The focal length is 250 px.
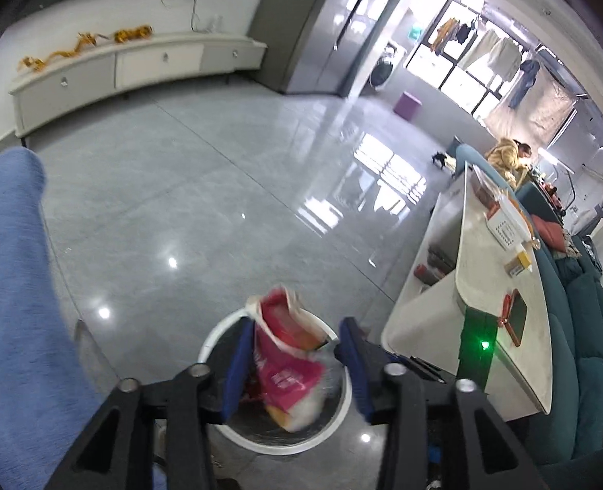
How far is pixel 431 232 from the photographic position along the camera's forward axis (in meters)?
0.963

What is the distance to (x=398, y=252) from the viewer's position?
104.0 centimetres

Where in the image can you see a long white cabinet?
(131, 67)

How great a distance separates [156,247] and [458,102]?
13.288ft

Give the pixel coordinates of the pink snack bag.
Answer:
(289, 369)

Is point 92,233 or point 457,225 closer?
point 92,233

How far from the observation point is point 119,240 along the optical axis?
1.976 ft

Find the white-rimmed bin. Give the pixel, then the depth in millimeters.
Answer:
[332,423], 303 millimeters

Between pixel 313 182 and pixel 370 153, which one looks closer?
pixel 313 182

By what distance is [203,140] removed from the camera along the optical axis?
1028 mm

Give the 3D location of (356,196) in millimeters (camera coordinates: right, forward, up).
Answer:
(267, 1174, 240)

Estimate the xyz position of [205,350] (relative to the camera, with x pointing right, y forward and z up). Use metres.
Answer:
(-0.137, 0.311, -0.150)

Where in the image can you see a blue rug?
[15,292]

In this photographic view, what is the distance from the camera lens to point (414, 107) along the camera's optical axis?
2.804 metres

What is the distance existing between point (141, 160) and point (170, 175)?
0.175 meters

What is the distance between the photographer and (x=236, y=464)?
0.384 metres

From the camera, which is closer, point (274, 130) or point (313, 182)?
point (313, 182)

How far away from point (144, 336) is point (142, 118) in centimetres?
112.9

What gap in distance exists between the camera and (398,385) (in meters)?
0.064

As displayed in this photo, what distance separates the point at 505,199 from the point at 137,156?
1391 millimetres

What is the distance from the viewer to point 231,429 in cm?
25.7
